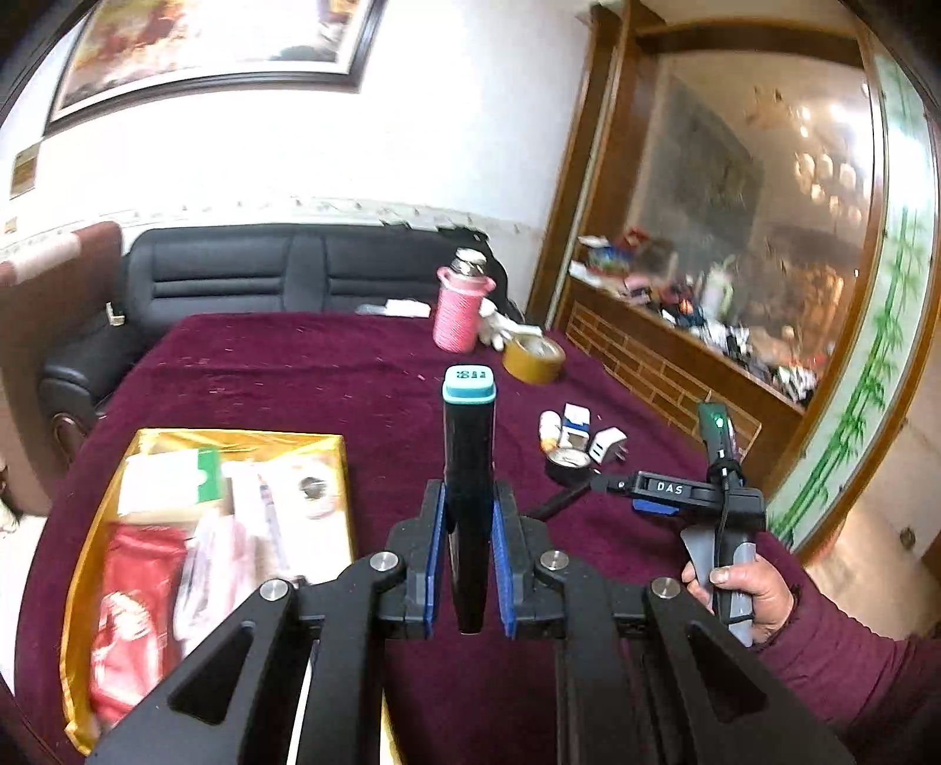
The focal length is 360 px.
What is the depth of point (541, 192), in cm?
183.6
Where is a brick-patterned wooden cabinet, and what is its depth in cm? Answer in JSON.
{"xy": [647, 365], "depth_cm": 118.2}
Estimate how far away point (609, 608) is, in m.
0.063
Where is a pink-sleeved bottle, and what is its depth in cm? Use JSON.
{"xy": [462, 306], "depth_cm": 63.5}
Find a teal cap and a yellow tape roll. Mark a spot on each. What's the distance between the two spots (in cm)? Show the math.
Teal cap: at (470, 385), depth ≈ 9.4 cm
Yellow tape roll: at (534, 356), depth ≈ 62.0 cm
Offset across the image ≈ 13.0 cm
Depth offset = 62.0 − 9.4 = 52.6 cm
Total distance = √(offset across the image² + depth offset²) = √(13.0² + 52.6²) = 54.2 cm
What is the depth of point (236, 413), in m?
0.387
